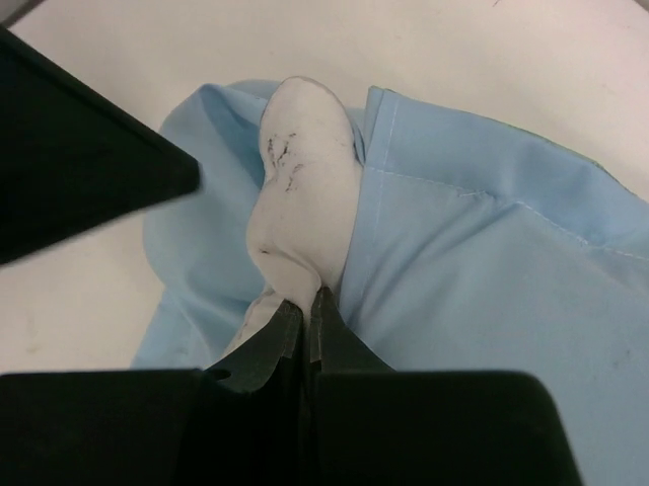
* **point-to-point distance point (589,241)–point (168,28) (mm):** 379
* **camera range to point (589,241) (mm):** 271
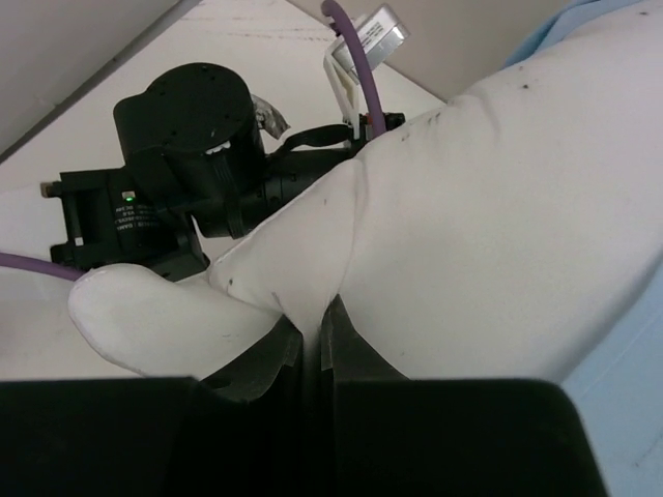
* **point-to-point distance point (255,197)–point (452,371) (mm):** 150
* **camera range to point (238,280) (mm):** 127
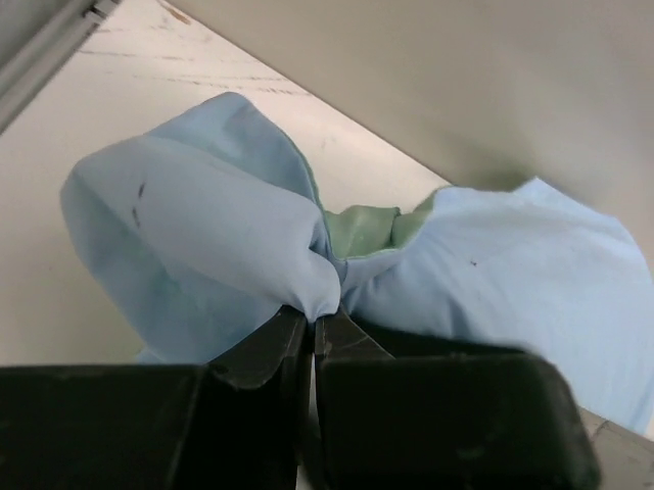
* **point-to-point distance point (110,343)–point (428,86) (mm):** 451
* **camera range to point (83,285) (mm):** 377
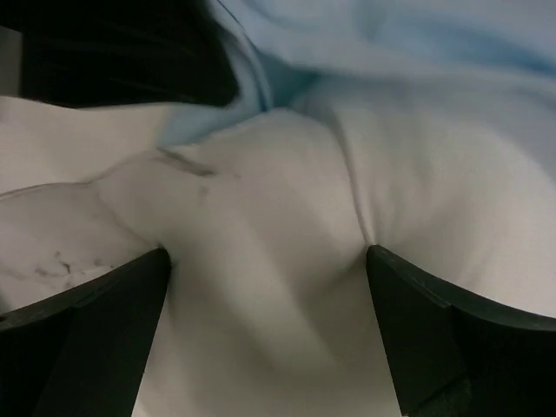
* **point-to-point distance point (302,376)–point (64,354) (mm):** 94
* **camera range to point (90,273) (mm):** 150
